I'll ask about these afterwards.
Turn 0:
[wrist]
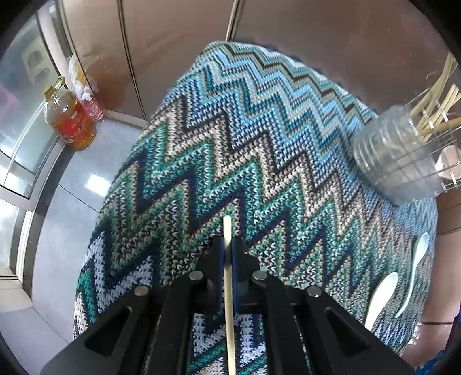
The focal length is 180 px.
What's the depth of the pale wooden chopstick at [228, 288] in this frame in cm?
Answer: around 11.1 cm
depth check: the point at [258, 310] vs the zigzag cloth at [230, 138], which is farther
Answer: the zigzag cloth at [230, 138]
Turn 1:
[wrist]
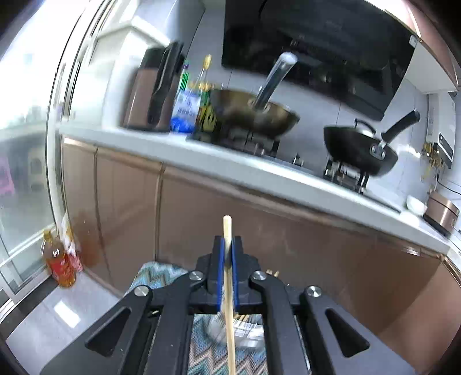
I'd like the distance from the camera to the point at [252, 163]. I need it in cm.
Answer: around 33.5 cm
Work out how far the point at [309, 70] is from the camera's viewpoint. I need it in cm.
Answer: around 61.5 cm
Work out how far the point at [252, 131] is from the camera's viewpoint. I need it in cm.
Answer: around 56.7 cm
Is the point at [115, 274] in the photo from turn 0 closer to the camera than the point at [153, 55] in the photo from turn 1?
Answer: yes
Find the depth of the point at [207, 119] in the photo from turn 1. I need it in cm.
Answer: around 78.7 cm
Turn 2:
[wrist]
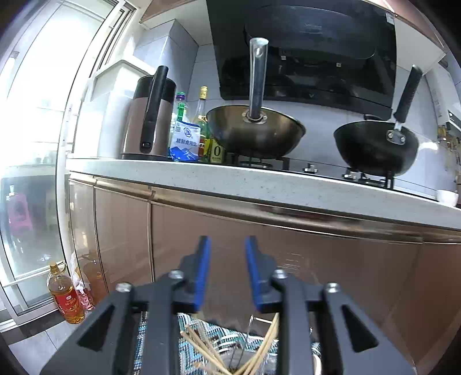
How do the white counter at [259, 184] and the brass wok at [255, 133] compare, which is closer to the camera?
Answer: the white counter
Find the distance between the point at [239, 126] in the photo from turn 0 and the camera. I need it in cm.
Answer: around 14.9 cm
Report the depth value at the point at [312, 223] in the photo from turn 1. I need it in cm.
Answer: around 34.9 cm
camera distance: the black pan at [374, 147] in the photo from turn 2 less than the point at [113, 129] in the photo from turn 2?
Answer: yes
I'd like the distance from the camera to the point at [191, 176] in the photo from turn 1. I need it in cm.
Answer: around 37.0 cm
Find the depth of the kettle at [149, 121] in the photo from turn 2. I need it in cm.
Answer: around 38.7 cm
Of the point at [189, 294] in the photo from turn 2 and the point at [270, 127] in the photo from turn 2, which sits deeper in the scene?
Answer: the point at [270, 127] in the photo from turn 2
